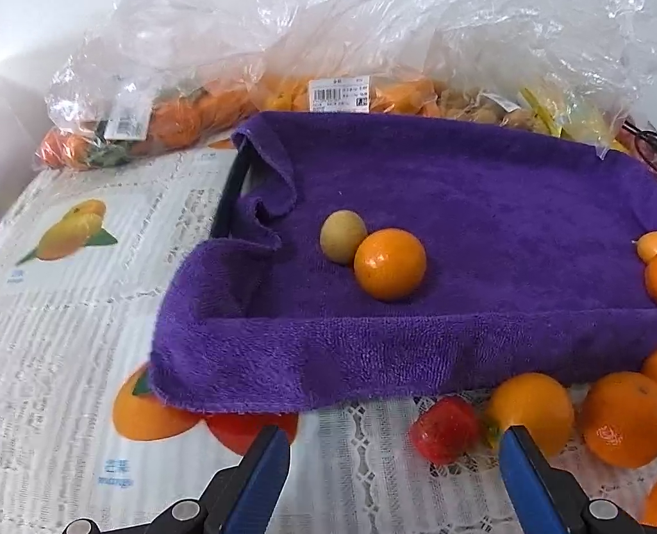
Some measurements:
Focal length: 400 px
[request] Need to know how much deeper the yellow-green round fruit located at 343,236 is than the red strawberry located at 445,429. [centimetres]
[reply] roughly 7.0 cm
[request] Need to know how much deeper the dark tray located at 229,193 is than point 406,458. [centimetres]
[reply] roughly 7.6 cm
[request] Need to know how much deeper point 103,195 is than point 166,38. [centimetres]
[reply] roughly 3.9 cm
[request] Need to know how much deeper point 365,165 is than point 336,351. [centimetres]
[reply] roughly 15.5 cm
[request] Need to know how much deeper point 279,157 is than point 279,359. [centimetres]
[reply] roughly 12.9 cm
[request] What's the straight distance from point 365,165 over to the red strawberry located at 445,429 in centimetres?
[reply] roughly 20.9 cm
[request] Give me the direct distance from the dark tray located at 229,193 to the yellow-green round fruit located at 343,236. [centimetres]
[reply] roughly 6.7 cm
